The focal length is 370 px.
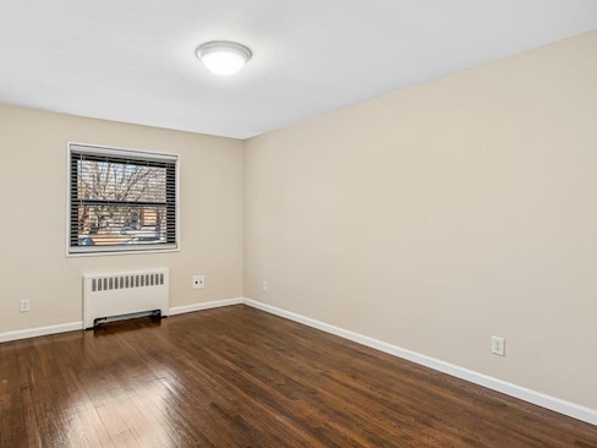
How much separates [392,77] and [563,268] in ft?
5.93

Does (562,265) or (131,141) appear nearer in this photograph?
(562,265)

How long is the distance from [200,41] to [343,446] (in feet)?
8.33

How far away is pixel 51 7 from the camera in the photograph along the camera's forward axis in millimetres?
1892

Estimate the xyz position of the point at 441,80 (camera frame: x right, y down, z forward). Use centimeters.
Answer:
(112, -115, 311)

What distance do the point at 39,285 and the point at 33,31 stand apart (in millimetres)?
2570

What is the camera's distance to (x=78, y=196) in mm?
3918

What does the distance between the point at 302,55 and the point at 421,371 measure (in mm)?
2573

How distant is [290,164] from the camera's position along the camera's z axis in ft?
14.9

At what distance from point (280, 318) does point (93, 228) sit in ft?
7.98

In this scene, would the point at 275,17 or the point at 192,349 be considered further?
the point at 192,349

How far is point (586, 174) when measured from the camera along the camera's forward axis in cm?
243

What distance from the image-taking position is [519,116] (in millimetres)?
2692

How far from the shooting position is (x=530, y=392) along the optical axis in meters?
2.63

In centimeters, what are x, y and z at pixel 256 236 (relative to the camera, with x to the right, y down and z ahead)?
(-59, 18, 504)

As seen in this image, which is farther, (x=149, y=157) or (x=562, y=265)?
(x=149, y=157)

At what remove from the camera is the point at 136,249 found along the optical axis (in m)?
4.31

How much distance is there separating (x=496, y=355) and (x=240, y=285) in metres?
3.34

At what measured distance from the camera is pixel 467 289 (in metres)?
2.95

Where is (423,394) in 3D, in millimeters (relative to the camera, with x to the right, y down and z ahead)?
(856, 1183, 2668)

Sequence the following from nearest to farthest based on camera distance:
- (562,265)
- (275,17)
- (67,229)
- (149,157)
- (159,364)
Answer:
(275,17)
(562,265)
(159,364)
(67,229)
(149,157)

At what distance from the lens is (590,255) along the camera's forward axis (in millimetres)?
2417

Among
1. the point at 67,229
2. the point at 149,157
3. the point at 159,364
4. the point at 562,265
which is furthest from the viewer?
the point at 149,157
